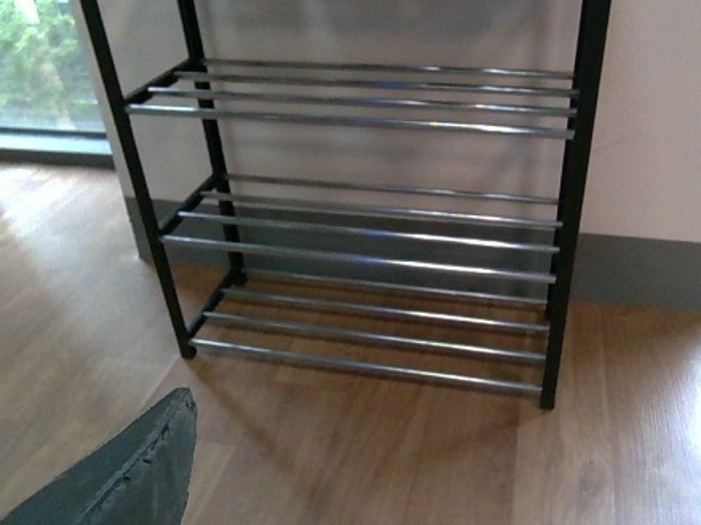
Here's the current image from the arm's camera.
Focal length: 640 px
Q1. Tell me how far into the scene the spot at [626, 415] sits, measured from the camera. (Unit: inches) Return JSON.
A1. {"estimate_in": 29.9}

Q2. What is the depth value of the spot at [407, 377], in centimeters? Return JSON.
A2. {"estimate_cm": 84.1}

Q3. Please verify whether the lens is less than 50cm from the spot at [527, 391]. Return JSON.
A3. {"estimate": false}

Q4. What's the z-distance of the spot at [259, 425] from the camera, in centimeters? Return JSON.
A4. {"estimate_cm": 80.7}

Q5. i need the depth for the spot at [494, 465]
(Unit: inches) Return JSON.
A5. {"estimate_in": 28.3}

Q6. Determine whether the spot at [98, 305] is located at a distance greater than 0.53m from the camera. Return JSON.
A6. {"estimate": true}

